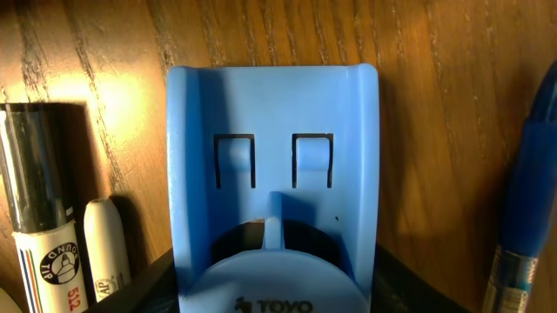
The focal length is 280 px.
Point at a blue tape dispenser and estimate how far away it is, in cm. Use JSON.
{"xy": [274, 103], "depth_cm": 7.4}
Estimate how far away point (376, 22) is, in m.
0.081
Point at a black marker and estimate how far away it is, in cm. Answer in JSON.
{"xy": [38, 200], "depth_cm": 8.3}
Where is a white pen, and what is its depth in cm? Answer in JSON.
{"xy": [106, 248], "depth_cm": 9.0}
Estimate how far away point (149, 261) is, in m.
0.100
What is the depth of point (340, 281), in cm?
6.5
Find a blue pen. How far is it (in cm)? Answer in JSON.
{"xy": [526, 216], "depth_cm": 8.3}
